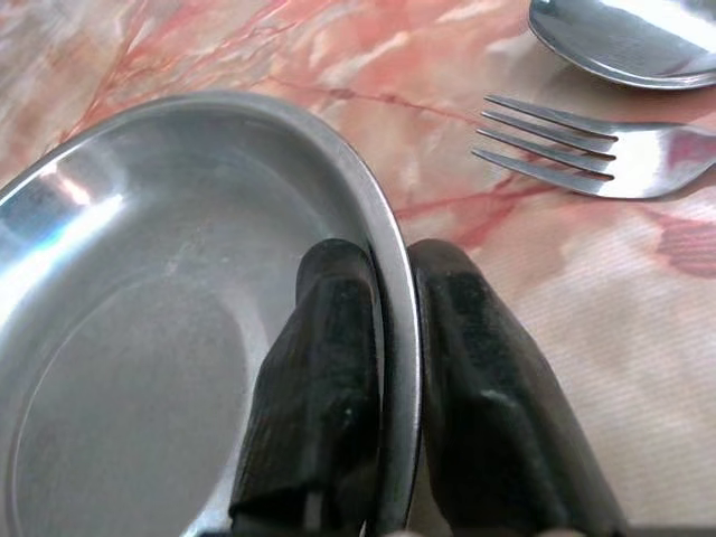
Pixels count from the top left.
(1) The point at (x=229, y=125) further away than the point at (x=637, y=213)? Reply YES or NO.
Solution: YES.
(2) Compute the depth difference, the point at (x=188, y=118) minus the point at (x=623, y=394).
Solution: 6.6 cm.
(3) Straight-line distance, the point at (x=637, y=213) to the point at (x=229, y=125)?
Solution: 11.7 cm.
(4) Checking: how far is the point at (x=499, y=75) from my camera right now?
Solution: 13.7 cm.
(5) Guess how far the point at (x=620, y=445) is from the lens.
Solution: 8.1 cm.
